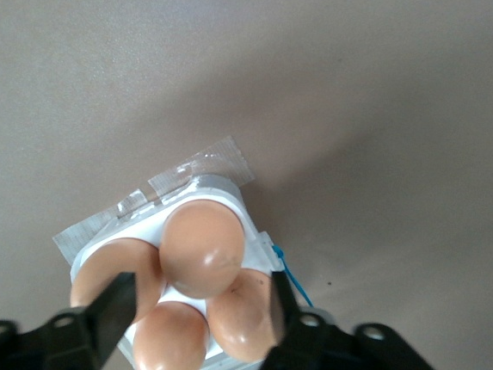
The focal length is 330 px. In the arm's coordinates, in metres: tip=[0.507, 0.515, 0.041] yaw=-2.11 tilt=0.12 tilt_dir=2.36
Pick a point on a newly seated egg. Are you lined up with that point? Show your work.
Newly seated egg: pixel (203, 246)
Spot straight below the gripper: (202, 286)
Error right in the picture ≈ 0.001 m
Error up in the picture ≈ 0.025 m
Picture right, in the arm's axes = (cos(yaw), sin(yaw)) = (cos(-2.11), sin(-2.11)) = (-0.513, -0.858)
Picture up, in the arm's axes = (-sin(yaw), cos(yaw)) = (0.858, -0.513)
Move = error right × picture right + error up × picture up = 0.001 × (-0.513, -0.858) + 0.025 × (0.858, -0.513) = (0.021, -0.014) m
Target = tip + move = (0.507, 0.515) + (0.021, -0.014) = (0.528, 0.501) m
Distance to move = √(0.021² + (-0.014)²) = 0.025 m
Lined up (within 0.02 m)? 0.025 ≥ 0.02, so no
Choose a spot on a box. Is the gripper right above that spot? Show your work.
Box: pixel (205, 194)
Spot straight below the gripper: (202, 286)
Error right in the picture ≈ 0.000 m
Error up in the picture ≈ 0.042 m
Picture right, in the arm's axes = (cos(yaw), sin(yaw)) = (cos(-2.11), sin(-2.11)) = (-0.513, -0.858)
Picture up, in the arm's axes = (-sin(yaw), cos(yaw)) = (0.858, -0.513)
Move = error right × picture right + error up × picture up = 0.000 × (-0.513, -0.858) + 0.042 × (0.858, -0.513) = (0.036, -0.022) m
Target = tip + move = (0.507, 0.515) + (0.036, -0.022) = (0.543, 0.493) m
Distance to move = √(0.036² + (-0.022)²) = 0.042 m
Lined up (within 0.02 m)? 0.042 ≥ 0.02, so no
